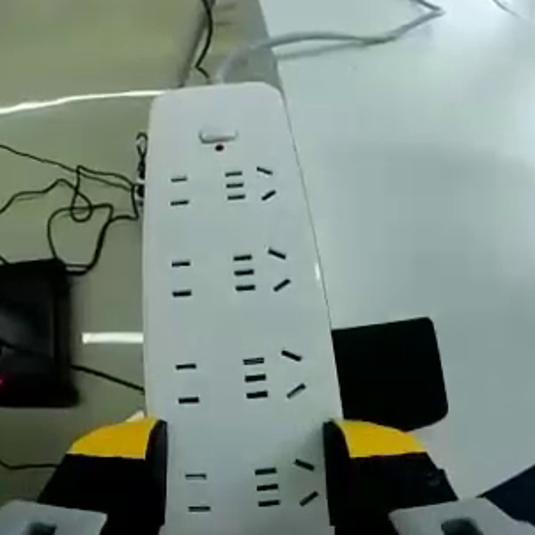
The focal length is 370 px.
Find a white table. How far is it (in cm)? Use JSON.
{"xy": [498, 163], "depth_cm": 22.3}
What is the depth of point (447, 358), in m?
0.156
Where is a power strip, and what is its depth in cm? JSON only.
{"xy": [241, 314], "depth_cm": 14.0}
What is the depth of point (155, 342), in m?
0.135
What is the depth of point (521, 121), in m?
0.257
